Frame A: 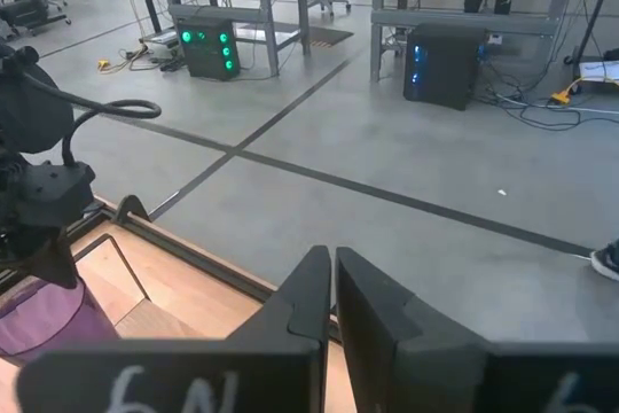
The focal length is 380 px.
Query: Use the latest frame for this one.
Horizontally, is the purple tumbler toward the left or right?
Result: left
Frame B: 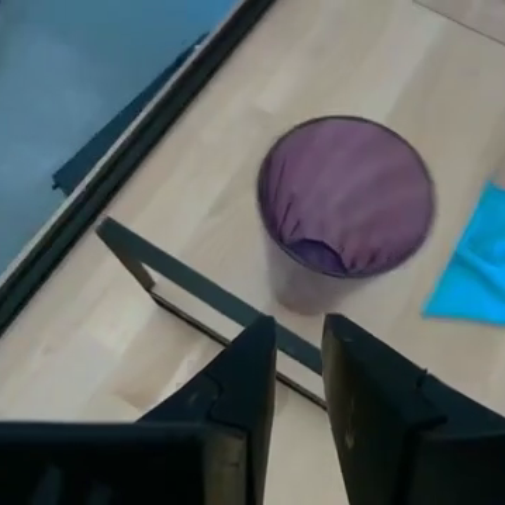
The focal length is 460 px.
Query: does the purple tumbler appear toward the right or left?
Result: right
